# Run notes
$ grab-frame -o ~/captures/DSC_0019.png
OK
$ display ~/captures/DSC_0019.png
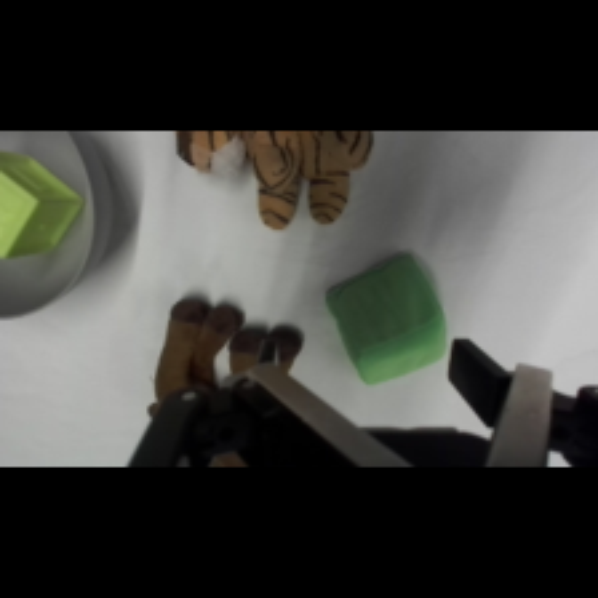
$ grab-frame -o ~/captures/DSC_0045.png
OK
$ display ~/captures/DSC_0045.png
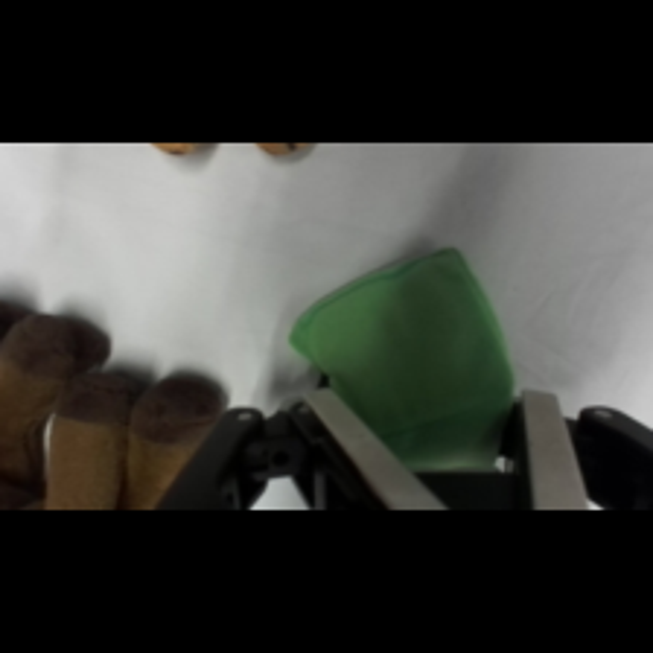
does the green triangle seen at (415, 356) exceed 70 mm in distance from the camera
yes
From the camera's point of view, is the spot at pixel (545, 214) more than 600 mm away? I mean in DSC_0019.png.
no
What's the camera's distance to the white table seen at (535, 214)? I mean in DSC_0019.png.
That's 265 mm.
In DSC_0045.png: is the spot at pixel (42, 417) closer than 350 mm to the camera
yes
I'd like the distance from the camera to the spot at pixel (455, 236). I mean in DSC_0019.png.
The camera is 271 mm from the spot at pixel (455, 236).
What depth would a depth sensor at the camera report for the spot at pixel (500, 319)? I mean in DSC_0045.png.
Around 155 mm.
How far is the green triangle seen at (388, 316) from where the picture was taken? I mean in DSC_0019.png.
Roughly 245 mm.
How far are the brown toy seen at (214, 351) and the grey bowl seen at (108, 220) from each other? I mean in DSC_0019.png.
I get 133 mm.
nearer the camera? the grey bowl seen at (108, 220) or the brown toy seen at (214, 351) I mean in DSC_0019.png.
The grey bowl is nearer the lens.
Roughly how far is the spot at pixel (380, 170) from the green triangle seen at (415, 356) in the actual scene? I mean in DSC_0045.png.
roughly 77 mm
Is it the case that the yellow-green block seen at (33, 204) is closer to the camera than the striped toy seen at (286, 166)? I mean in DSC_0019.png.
no
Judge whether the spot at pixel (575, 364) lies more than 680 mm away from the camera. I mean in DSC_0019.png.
no
